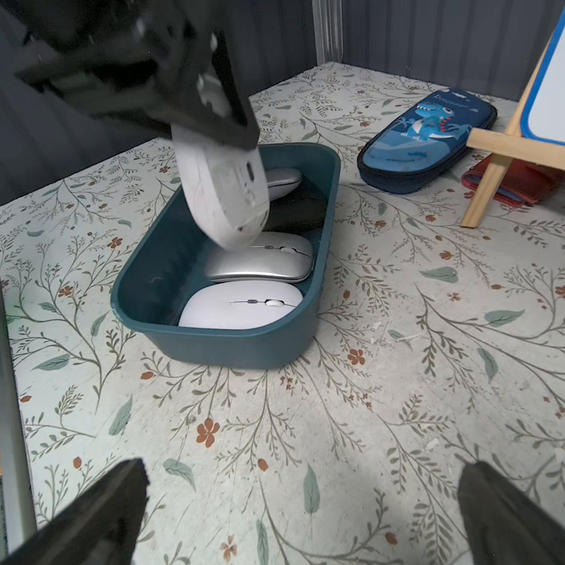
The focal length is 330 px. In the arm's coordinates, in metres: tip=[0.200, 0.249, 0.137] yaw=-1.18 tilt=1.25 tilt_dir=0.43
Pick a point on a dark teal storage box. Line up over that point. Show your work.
Dark teal storage box: at (161, 277)
Spot straight below the gripper: (335, 558)
Offset right in the picture ~ -0.146 m
Offset up in the picture ~ 0.189 m
Picture right, in the arm's axes = (cos(yaw), sin(yaw)) = (cos(-1.18), sin(-1.18)) = (0.381, -0.925)
Picture up, in the arm's axes = (-sin(yaw), cos(yaw)) = (0.925, 0.381)
Move = offset right * picture right + offset up * picture up = -0.146 * (0.381, -0.925) + 0.189 * (0.925, 0.381) = (0.119, 0.207) m
New position = tip + move = (0.200, 0.249) + (0.119, 0.207) = (0.319, 0.456) m
Length of the move = sqrt(0.119**2 + 0.207**2) = 0.239 m
Lined up to begin with (within 0.02 m)? 0.239 >= 0.02, so no
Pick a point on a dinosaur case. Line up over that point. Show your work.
Dinosaur case: at (417, 148)
Spot straight below the gripper: (335, 558)
Offset right in the picture ~ 0.117 m
Offset up in the picture ~ 0.351 m
Picture right, in the arm's axes = (cos(yaw), sin(yaw)) = (cos(-1.18), sin(-1.18)) = (0.381, -0.925)
Picture up, in the arm's axes = (-sin(yaw), cos(yaw)) = (0.925, 0.381)
Move = offset right * picture right + offset up * picture up = 0.117 * (0.381, -0.925) + 0.351 * (0.925, 0.381) = (0.369, 0.026) m
New position = tip + move = (0.200, 0.249) + (0.369, 0.026) = (0.569, 0.275) m
Length of the move = sqrt(0.369**2 + 0.026**2) = 0.370 m
Lined up to begin with (within 0.02 m)? 0.370 >= 0.02, so no
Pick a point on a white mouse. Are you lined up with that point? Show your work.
White mouse: at (239, 304)
Spot straight below the gripper: (335, 558)
Offset right in the picture ~ -0.069 m
Offset up in the picture ~ 0.154 m
Picture right, in the arm's axes = (cos(yaw), sin(yaw)) = (cos(-1.18), sin(-1.18)) = (0.381, -0.925)
Picture up, in the arm's axes = (-sin(yaw), cos(yaw)) = (0.925, 0.381)
Move = offset right * picture right + offset up * picture up = -0.069 * (0.381, -0.925) + 0.154 * (0.925, 0.381) = (0.116, 0.122) m
New position = tip + move = (0.200, 0.249) + (0.116, 0.122) = (0.316, 0.371) m
Length of the move = sqrt(0.116**2 + 0.122**2) = 0.168 m
Lined up (within 0.02 m)? 0.168 >= 0.02, so no
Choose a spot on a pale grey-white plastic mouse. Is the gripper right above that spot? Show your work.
Pale grey-white plastic mouse: at (279, 255)
Spot straight below the gripper: (335, 558)
Offset right in the picture ~ -0.039 m
Offset up in the picture ~ 0.207 m
Picture right, in the arm's axes = (cos(yaw), sin(yaw)) = (cos(-1.18), sin(-1.18)) = (0.381, -0.925)
Picture up, in the arm's axes = (-sin(yaw), cos(yaw)) = (0.925, 0.381)
Move = offset right * picture right + offset up * picture up = -0.039 * (0.381, -0.925) + 0.207 * (0.925, 0.381) = (0.177, 0.115) m
New position = tip + move = (0.200, 0.249) + (0.177, 0.115) = (0.377, 0.364) m
Length of the move = sqrt(0.177**2 + 0.115**2) = 0.211 m
Lined up (within 0.02 m)? 0.211 >= 0.02, so no
